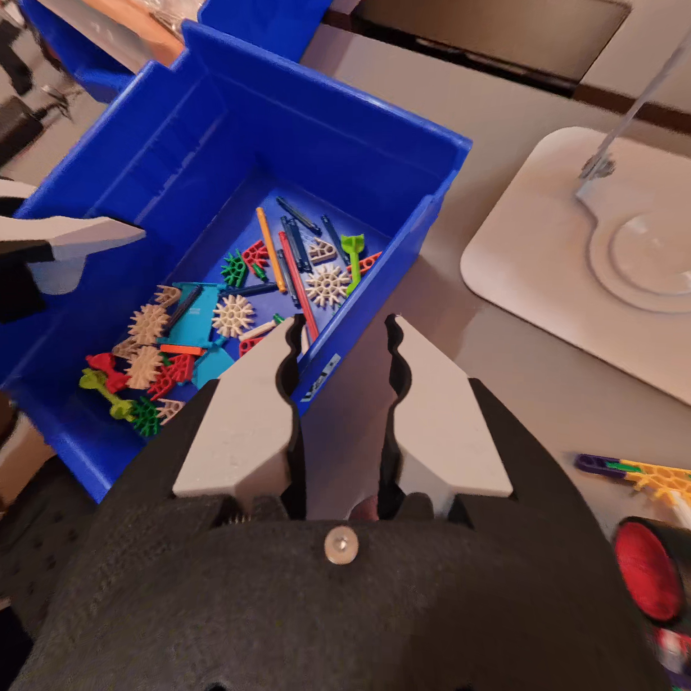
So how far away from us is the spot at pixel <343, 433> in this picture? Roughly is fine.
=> 22 centimetres.
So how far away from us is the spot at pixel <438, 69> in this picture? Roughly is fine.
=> 28 centimetres.
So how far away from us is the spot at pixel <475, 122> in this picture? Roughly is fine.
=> 26 centimetres.
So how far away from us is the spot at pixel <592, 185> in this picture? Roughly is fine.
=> 22 centimetres.
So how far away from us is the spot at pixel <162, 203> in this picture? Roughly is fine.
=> 24 centimetres.
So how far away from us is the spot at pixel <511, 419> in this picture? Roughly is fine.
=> 8 centimetres.
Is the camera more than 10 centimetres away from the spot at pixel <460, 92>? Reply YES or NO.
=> YES.
